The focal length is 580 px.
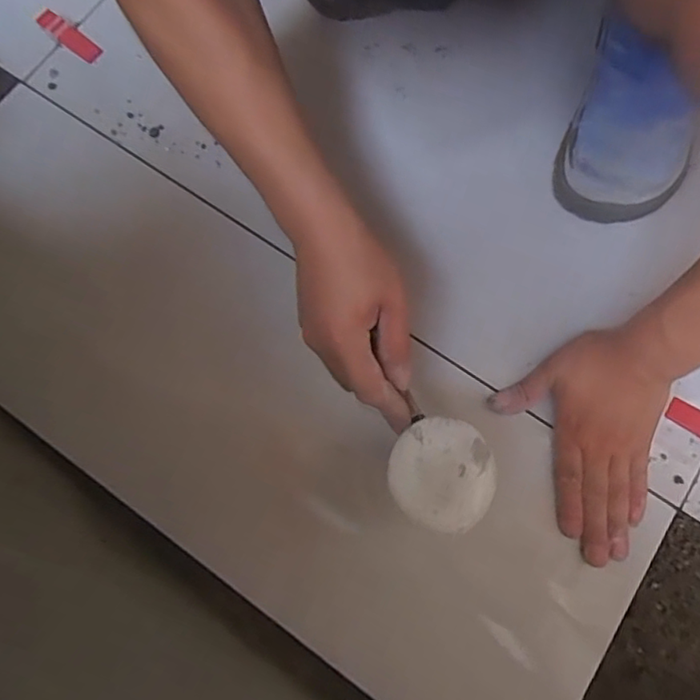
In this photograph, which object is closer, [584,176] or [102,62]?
[584,176]

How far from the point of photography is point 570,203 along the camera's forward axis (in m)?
0.507

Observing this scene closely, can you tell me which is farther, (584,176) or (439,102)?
(439,102)

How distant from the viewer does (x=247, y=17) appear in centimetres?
37.5

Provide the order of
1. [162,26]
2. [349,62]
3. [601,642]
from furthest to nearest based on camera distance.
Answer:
[349,62] > [601,642] > [162,26]

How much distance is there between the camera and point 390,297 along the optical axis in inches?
15.22

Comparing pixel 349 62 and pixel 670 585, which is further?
pixel 349 62

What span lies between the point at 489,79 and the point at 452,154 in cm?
9.2

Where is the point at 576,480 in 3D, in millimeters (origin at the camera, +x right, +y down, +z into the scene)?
(184, 103, 466)

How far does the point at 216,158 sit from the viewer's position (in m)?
0.576

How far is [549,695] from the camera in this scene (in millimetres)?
459

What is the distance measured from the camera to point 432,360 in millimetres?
513

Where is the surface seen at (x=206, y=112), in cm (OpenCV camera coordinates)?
(-9.8, -16.4, 39.4)

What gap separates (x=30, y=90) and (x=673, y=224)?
66.5cm

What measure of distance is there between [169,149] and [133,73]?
3.78 inches

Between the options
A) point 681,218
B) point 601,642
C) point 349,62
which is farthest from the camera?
point 349,62

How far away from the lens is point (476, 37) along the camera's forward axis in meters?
0.564

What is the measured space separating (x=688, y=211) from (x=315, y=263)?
37.1 centimetres

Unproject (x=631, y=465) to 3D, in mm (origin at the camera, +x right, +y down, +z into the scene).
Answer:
(229, 92, 463)

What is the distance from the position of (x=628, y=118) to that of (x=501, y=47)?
16.8 cm

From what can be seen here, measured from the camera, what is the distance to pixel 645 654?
0.460m

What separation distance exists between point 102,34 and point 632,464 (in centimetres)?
66.6

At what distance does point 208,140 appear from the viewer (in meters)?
0.576
